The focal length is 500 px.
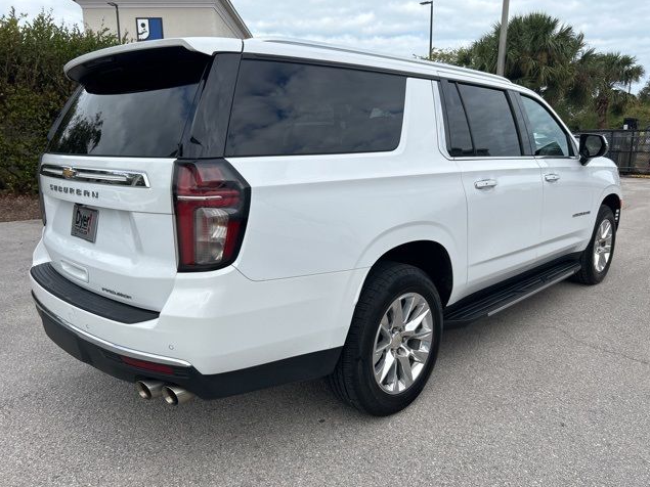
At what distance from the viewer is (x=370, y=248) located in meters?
2.42

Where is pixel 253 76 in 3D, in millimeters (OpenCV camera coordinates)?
(-303, -708, 2118)

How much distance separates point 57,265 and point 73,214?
0.37 metres

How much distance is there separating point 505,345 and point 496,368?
0.43 metres

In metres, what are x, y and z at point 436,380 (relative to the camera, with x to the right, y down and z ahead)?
(0.71, 0.87, 3.19)

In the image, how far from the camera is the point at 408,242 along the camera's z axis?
2738mm

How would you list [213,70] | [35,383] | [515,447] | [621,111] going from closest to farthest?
1. [213,70]
2. [515,447]
3. [35,383]
4. [621,111]

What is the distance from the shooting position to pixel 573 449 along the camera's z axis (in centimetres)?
247

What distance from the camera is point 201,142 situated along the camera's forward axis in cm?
197

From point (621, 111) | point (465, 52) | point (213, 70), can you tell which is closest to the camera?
point (213, 70)

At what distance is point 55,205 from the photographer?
8.78 feet

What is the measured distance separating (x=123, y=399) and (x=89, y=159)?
1.47m

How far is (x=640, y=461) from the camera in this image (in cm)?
238

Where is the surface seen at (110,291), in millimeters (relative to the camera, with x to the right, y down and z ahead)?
(-978, 217, 2278)

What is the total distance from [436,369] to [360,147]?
1.67 meters

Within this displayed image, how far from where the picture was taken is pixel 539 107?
4.17 m

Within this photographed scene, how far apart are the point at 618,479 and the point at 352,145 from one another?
1960mm

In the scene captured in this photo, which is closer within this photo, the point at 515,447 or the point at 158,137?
the point at 158,137

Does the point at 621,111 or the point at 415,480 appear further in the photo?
the point at 621,111

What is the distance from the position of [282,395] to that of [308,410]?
24 centimetres

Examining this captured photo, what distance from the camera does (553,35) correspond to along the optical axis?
63.0ft

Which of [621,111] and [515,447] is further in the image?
[621,111]

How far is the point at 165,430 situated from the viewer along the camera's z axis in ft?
8.75
